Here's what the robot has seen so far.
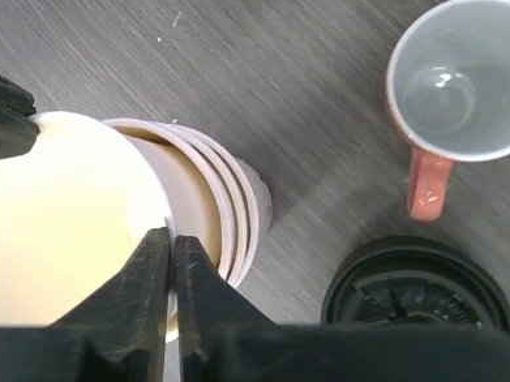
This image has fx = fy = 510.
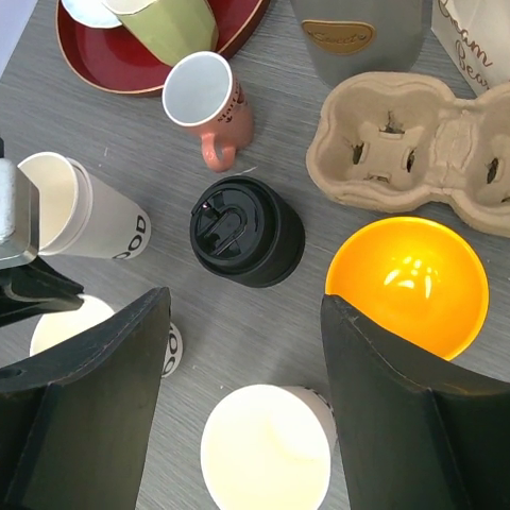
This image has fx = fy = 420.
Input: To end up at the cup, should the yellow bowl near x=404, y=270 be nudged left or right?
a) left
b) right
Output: a)
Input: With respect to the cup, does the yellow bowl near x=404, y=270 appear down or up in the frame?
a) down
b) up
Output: a)
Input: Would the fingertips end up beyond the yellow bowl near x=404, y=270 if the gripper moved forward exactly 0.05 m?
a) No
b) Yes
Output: a)
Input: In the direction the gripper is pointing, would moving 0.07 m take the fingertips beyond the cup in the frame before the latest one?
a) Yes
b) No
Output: b)
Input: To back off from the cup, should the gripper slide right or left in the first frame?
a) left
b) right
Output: a)
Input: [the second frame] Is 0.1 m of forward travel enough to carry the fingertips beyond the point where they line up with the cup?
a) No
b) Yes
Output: a)
